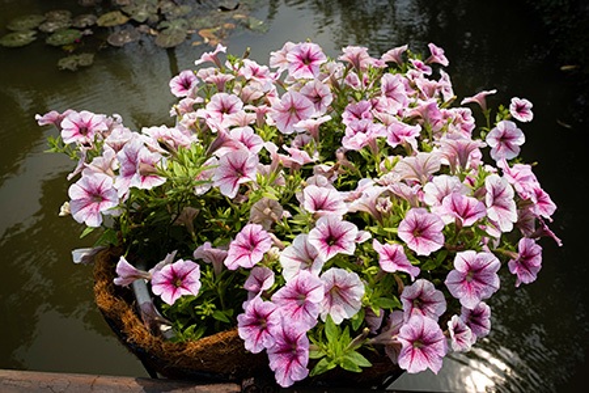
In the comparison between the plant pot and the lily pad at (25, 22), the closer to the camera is the plant pot.
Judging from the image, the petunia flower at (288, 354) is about 2.6 inches long.
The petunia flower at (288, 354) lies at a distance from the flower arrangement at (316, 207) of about 6.5 inches.
